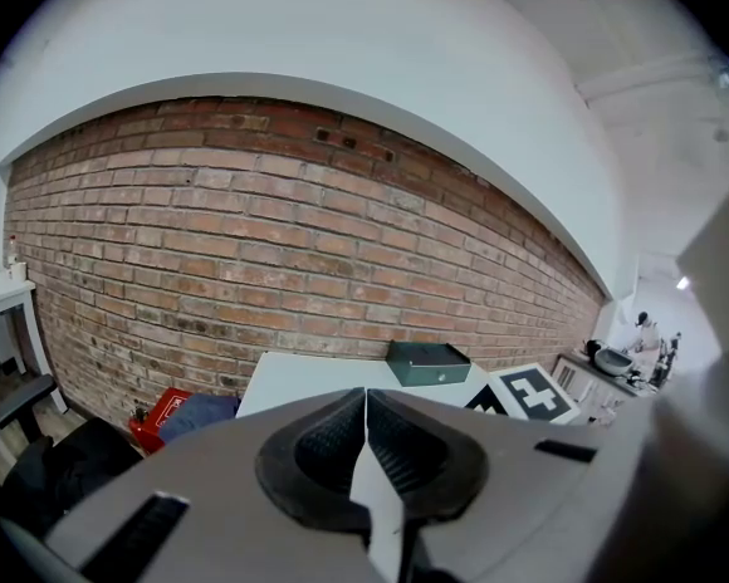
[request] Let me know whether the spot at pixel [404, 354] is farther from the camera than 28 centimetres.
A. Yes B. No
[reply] A
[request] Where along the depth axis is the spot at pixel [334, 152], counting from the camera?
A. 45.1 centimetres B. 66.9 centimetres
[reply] A
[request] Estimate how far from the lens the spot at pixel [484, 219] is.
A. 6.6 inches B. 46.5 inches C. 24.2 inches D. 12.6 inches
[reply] C
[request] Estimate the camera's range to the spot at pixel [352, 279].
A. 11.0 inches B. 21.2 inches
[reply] B
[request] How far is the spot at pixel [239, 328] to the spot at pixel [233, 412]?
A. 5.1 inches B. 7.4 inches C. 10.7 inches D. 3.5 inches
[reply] C
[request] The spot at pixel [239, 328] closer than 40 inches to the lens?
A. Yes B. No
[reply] A
